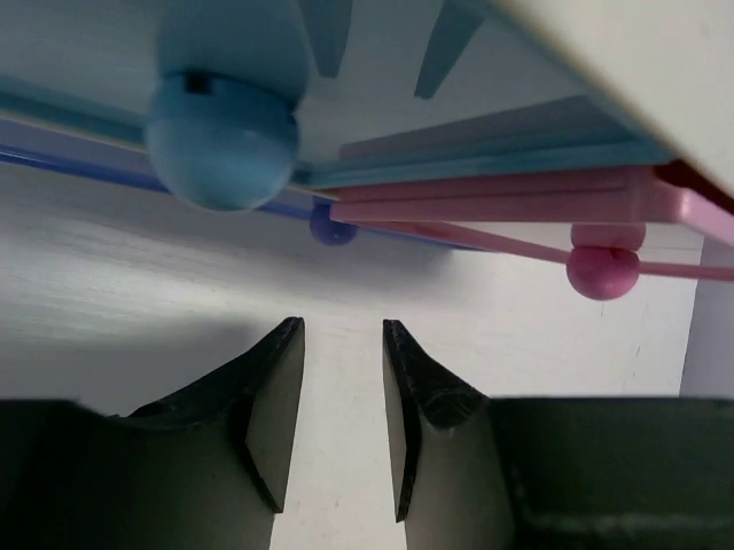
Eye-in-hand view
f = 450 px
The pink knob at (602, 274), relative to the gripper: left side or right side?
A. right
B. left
A.
